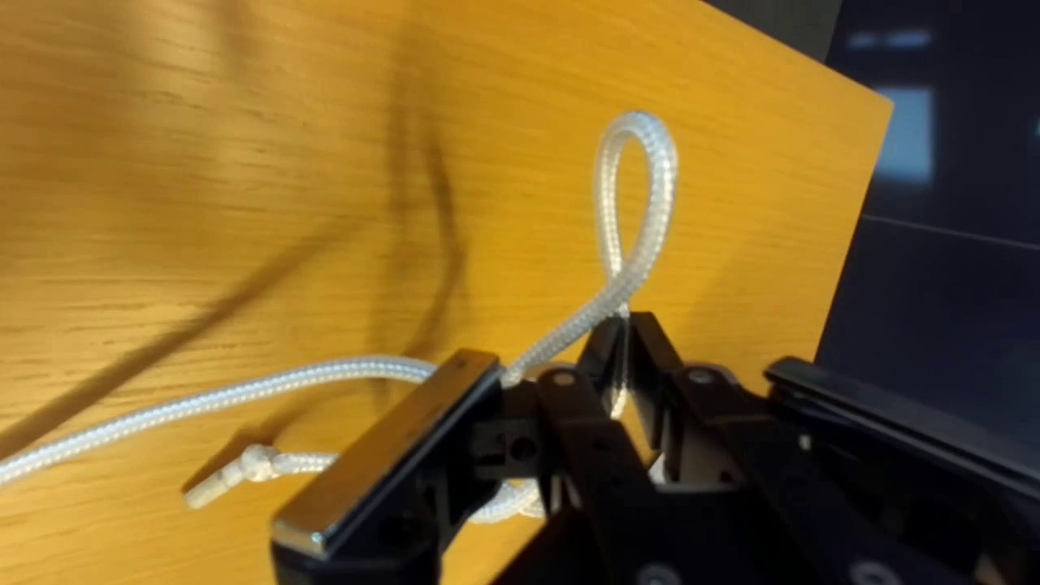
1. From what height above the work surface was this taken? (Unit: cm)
17.6
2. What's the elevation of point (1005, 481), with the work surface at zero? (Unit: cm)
15.9
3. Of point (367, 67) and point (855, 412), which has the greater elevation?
point (855, 412)
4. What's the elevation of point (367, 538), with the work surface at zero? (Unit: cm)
10.7
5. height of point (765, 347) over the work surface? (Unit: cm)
0.0
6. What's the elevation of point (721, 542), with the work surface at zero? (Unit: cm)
14.0
